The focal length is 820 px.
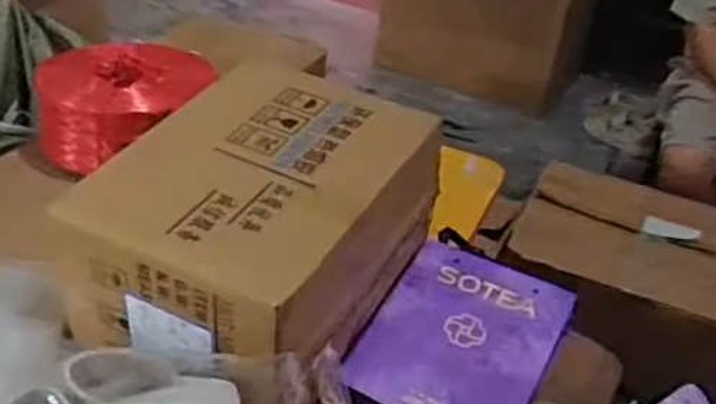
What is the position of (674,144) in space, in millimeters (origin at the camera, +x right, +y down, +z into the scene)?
(626, -115, 1657)

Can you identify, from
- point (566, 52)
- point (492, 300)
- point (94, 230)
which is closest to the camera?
point (94, 230)

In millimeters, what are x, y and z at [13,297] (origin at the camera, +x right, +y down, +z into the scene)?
(-416, 115, 962)

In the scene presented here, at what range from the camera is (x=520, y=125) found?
2.23 m

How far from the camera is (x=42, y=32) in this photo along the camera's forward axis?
1.61 meters

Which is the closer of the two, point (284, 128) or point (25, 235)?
point (284, 128)

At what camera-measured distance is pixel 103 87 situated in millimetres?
1168

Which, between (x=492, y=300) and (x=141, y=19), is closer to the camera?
(x=492, y=300)

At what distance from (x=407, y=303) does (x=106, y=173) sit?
393 mm

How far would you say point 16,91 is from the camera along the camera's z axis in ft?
5.08

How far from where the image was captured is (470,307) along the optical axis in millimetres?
979

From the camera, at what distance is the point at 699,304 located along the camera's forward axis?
1.26 m

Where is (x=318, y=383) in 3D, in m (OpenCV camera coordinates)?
(-0.041, 0.187, 0.845)

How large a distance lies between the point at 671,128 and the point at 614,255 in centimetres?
35.5

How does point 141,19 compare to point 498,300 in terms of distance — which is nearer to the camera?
point 498,300

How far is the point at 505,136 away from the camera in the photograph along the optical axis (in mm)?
2245

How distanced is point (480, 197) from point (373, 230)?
0.36 metres

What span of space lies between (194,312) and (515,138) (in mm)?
1598

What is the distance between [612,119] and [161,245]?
1724mm

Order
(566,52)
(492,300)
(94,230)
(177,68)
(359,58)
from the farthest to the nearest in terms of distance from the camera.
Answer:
1. (359,58)
2. (566,52)
3. (177,68)
4. (492,300)
5. (94,230)

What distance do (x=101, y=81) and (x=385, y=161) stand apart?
50.7 centimetres

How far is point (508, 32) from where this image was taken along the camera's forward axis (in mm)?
2254

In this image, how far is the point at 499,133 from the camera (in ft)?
7.35
